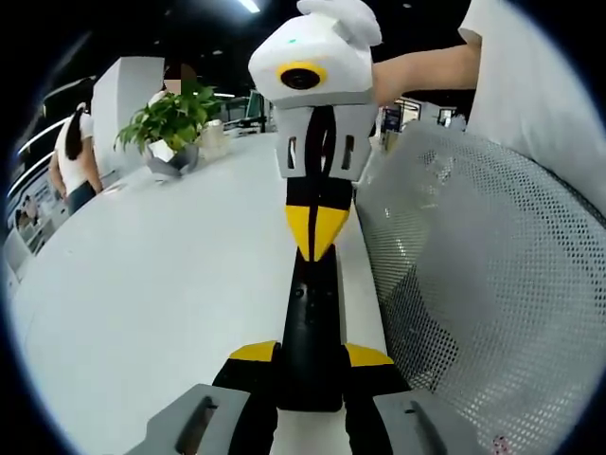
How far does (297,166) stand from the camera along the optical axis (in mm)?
151

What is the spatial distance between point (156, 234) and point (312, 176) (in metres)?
0.258

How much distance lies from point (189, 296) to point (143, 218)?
0.865 feet

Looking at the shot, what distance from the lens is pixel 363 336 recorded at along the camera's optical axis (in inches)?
5.34

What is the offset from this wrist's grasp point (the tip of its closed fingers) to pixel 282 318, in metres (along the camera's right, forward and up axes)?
(-0.022, 0.025, -0.008)

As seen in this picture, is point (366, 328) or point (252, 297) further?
point (252, 297)

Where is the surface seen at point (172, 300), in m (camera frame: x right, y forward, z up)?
(-0.135, 0.152, -0.054)

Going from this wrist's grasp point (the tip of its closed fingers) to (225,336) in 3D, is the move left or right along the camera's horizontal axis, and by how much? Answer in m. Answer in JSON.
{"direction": "left", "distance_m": 0.065}

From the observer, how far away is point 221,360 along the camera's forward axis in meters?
0.116

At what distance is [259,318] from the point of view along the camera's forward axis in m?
0.149

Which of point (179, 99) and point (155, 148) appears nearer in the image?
point (179, 99)

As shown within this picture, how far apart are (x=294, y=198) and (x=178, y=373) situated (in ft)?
0.549

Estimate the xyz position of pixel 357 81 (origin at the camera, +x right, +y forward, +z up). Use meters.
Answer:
(0.028, 0.093, 0.104)

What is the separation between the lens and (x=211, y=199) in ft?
1.077

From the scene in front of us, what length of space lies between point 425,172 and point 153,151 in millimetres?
747

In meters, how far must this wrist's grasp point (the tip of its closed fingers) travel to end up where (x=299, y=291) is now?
0.036

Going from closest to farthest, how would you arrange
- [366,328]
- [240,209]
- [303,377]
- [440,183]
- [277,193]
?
1. [303,377]
2. [366,328]
3. [440,183]
4. [240,209]
5. [277,193]

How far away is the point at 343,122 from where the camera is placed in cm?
13.0

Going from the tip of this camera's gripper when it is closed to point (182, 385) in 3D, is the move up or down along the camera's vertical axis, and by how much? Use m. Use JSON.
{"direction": "down", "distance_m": 0.050}

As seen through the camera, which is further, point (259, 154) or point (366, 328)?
point (259, 154)

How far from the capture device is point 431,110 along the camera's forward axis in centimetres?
394.7

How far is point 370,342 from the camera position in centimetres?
13.1

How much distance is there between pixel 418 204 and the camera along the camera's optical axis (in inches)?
7.29

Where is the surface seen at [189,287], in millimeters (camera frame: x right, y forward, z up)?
(-122, 167, -42)

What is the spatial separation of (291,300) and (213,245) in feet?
0.431

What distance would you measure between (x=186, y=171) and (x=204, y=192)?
9.50 inches

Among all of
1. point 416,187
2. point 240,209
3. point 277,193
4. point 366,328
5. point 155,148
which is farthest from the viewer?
point 155,148
